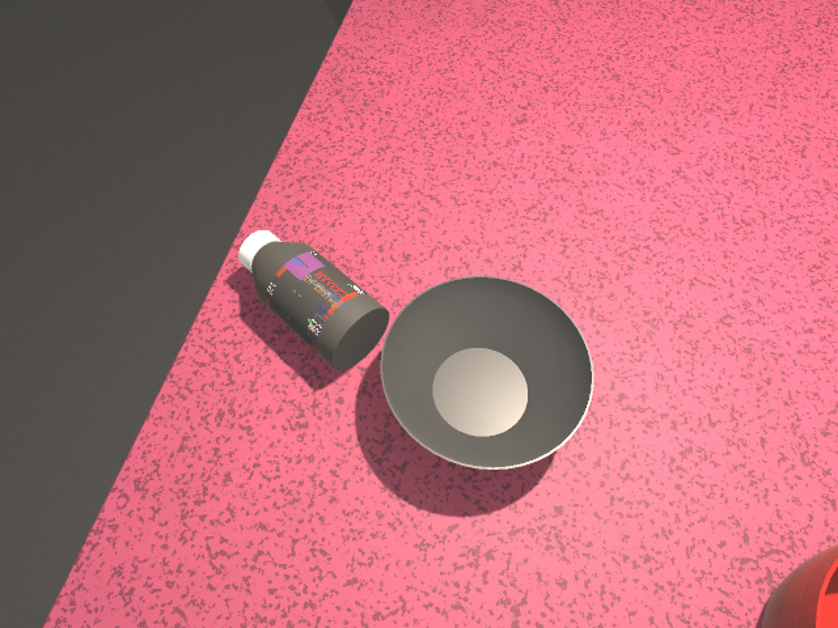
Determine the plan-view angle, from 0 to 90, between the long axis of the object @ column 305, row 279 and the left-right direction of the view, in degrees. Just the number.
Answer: 43
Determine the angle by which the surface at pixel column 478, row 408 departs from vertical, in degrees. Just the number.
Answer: 90
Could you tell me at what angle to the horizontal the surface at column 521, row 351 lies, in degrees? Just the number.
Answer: 46
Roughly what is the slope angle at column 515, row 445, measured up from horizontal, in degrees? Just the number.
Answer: 49
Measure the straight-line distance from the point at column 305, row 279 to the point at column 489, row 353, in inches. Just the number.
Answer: 5
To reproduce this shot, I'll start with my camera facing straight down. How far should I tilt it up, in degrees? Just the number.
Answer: 31
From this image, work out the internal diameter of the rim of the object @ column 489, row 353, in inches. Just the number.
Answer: 5
